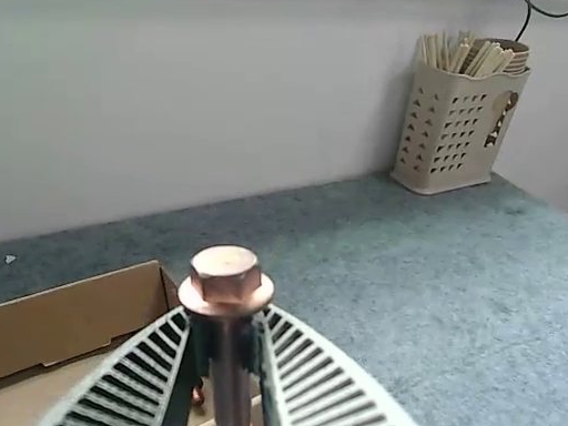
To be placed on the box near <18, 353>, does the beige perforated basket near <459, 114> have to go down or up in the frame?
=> down
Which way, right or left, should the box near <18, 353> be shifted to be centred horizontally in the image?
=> right
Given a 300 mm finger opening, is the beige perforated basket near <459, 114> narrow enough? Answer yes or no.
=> Yes.
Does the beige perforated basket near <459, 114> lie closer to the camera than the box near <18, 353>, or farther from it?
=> farther
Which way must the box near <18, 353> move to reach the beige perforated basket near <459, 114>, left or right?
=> right
